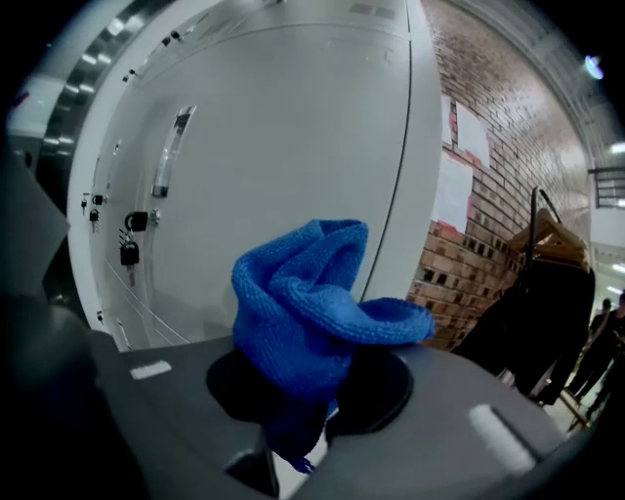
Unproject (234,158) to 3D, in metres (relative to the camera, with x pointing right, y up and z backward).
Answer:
(-0.058, 0.068, -0.091)

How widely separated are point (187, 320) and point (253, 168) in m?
0.164

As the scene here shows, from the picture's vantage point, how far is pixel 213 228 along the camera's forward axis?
0.100 metres

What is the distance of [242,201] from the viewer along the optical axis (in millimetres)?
94

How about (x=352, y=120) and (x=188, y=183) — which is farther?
(x=188, y=183)

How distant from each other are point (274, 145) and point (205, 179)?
2.49 inches

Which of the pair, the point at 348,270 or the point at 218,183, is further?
the point at 218,183

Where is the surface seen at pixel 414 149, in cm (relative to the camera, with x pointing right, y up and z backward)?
(6.5, 6.5, -7.4)

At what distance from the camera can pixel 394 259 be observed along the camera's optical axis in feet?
0.274

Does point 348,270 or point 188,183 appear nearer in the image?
point 348,270

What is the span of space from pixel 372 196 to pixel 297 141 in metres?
0.061

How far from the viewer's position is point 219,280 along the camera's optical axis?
10.5 centimetres

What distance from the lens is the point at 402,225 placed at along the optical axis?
3.18 inches

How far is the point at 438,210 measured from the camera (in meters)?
0.444

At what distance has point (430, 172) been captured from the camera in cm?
7.4

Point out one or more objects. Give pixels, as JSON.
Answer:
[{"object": "blue cloth", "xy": [304, 303]}]

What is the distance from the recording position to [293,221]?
0.298 ft

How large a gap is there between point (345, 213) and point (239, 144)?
9.4cm
